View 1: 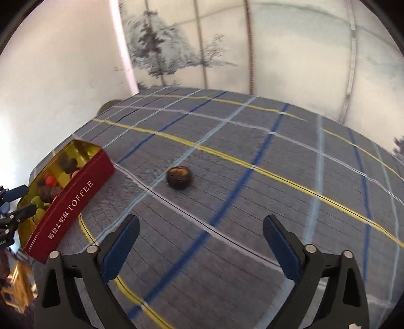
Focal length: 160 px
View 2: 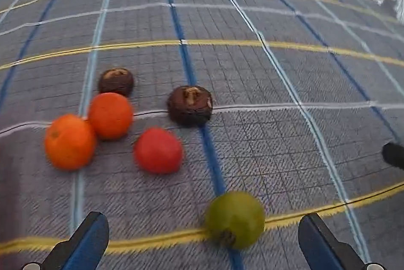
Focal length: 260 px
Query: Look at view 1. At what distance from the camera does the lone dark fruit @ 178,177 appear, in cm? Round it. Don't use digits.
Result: Nineteen centimetres
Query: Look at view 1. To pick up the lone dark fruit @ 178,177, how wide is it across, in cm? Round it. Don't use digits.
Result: Three centimetres
